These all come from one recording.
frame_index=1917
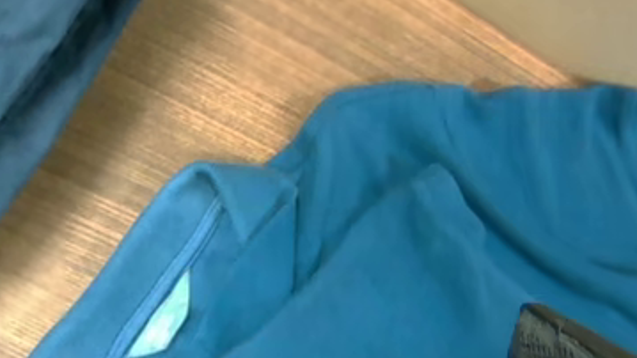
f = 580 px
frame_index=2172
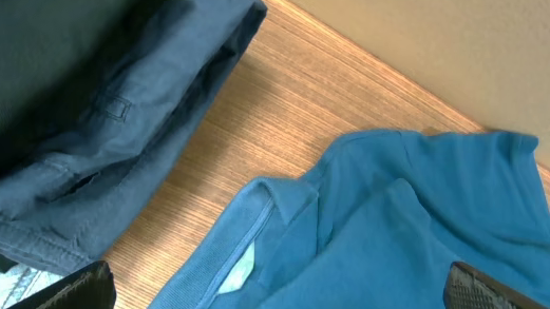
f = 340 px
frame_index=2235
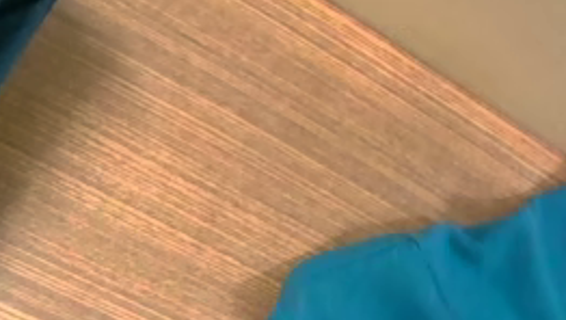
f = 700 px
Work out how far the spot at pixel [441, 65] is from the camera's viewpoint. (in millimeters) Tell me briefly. 444 mm.
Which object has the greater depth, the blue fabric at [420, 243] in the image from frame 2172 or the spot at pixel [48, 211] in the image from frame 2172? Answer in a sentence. The blue fabric at [420, 243] in the image from frame 2172 is the more distant one.
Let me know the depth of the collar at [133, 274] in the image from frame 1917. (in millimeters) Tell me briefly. Roughly 281 mm from the viewpoint.
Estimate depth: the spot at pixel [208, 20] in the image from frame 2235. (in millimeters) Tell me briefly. It's about 384 mm away.
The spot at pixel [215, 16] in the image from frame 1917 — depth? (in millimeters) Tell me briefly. That's 341 mm.
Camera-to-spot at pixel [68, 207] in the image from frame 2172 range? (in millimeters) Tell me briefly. Its depth is about 211 mm.
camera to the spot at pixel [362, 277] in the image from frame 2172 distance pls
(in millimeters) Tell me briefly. The depth is 317 mm.
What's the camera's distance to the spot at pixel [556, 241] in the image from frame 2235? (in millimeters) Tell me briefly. Looks like 433 mm.
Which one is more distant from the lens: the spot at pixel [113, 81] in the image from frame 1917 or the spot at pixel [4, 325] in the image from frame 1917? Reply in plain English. Probably the spot at pixel [113, 81] in the image from frame 1917.
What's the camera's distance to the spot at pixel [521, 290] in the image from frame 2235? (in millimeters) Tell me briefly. I'd estimate 412 mm.
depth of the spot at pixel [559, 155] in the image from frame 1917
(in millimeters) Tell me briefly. It's 424 mm away.
